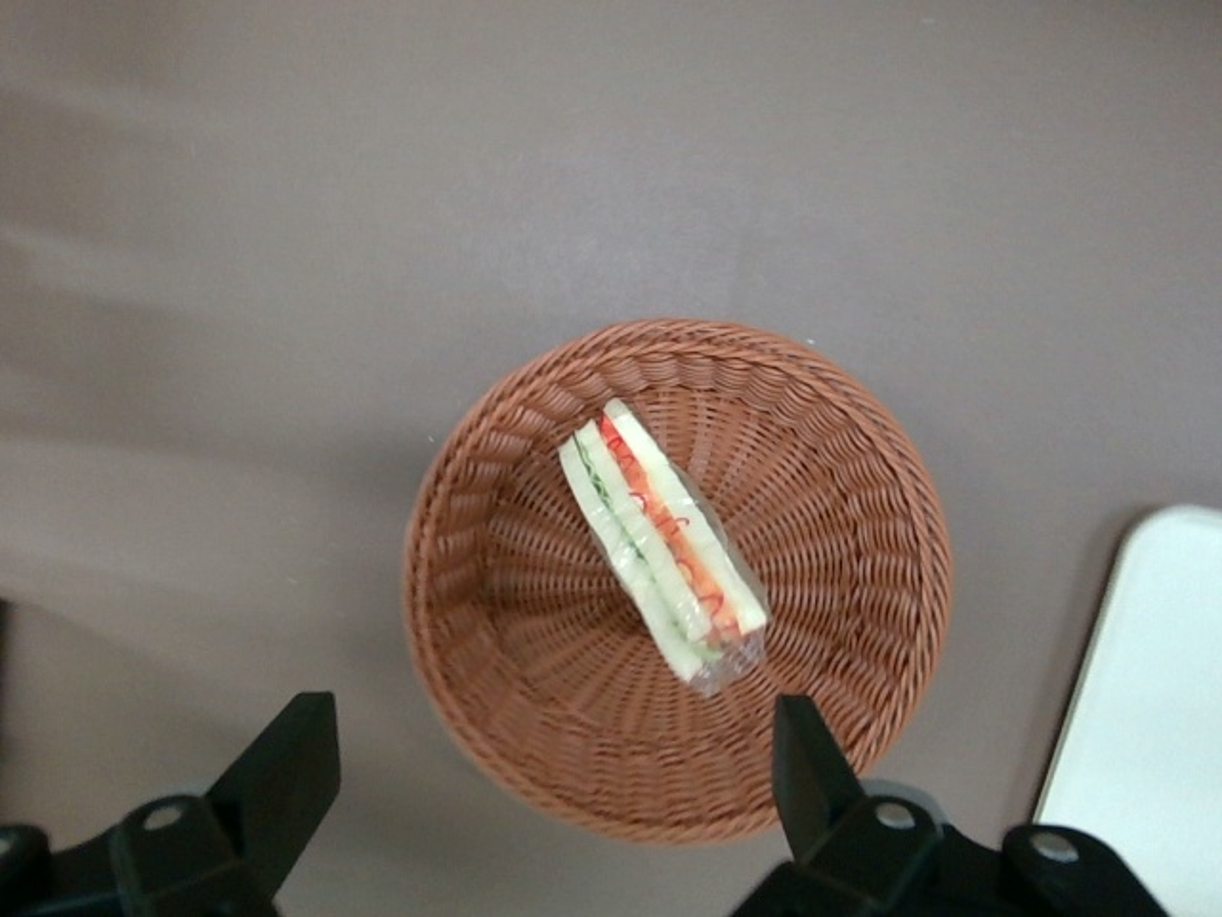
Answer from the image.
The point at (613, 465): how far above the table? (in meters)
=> 0.058 metres
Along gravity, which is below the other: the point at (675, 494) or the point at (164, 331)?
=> the point at (164, 331)
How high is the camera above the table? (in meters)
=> 0.434 metres
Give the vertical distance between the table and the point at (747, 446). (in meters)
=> 0.016 metres
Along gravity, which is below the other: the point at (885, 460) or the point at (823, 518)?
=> the point at (823, 518)
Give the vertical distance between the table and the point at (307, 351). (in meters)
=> 0.000 metres
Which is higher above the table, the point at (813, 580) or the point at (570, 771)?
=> the point at (570, 771)
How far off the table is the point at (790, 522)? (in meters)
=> 0.017 metres
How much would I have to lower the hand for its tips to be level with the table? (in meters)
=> 0.280 metres
